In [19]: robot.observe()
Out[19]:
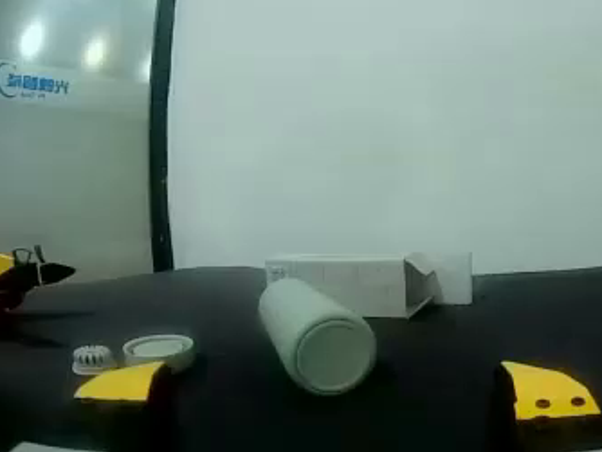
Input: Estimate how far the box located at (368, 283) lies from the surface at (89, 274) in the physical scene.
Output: 91.3 centimetres or so.
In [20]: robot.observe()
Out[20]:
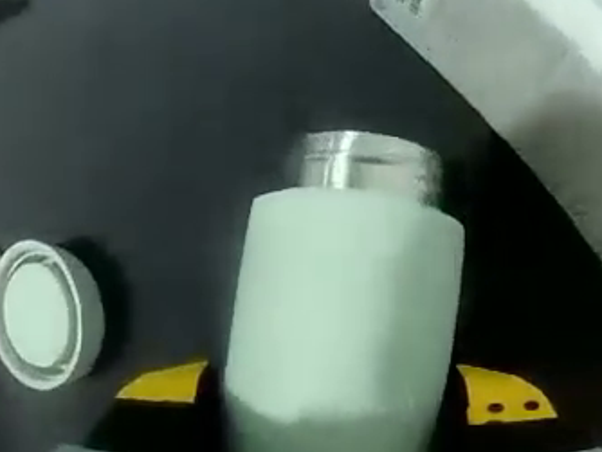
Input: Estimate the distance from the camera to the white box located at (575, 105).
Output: Looks like 9.0 centimetres.
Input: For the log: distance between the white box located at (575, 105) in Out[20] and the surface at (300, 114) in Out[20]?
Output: roughly 10.3 centimetres
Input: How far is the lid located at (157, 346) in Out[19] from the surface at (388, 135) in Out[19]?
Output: Close to 54.5 centimetres.
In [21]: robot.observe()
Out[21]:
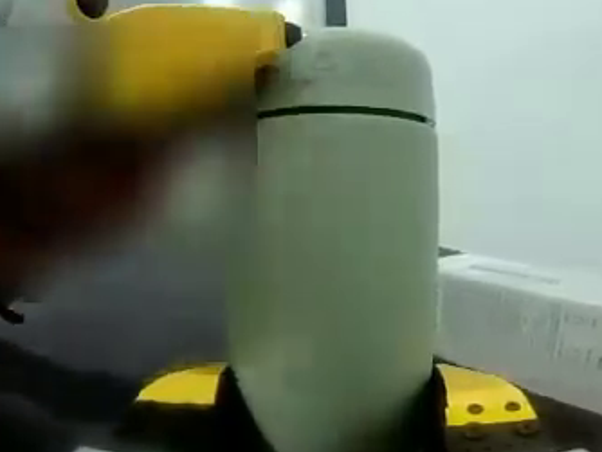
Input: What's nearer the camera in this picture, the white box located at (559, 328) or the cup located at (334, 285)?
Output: Looks like the cup.
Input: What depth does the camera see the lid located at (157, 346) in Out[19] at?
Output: Maybe 29.7 centimetres.
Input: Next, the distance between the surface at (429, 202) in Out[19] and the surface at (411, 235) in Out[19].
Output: Estimated: 6.8 centimetres.
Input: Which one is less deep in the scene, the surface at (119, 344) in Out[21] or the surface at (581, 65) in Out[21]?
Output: The surface at (119, 344) in Out[21] is nearer the lens.
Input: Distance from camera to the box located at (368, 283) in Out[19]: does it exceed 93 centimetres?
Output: no
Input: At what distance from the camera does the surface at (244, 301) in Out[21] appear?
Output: Roughly 8.9 centimetres from the viewpoint.
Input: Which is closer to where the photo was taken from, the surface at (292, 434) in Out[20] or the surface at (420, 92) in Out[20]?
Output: The surface at (292, 434) in Out[20] is nearer.
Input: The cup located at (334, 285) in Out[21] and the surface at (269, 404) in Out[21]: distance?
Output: Around 3.6 centimetres.
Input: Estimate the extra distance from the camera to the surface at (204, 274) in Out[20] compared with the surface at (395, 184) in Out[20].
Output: Close to 5.2 centimetres.
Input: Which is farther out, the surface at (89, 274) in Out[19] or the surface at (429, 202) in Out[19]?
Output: That would be the surface at (89, 274) in Out[19].
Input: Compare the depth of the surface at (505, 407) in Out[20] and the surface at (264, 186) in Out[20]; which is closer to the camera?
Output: The surface at (505, 407) in Out[20] is in front.
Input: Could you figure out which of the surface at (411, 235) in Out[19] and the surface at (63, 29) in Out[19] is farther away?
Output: My answer is the surface at (63, 29) in Out[19].
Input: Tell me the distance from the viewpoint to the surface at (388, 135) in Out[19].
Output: Roughly 67.7 centimetres.
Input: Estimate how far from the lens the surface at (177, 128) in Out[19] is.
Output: Roughly 111.6 centimetres from the viewpoint.
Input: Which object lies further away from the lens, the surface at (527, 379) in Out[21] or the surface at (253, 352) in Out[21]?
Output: The surface at (527, 379) in Out[21] is farther.
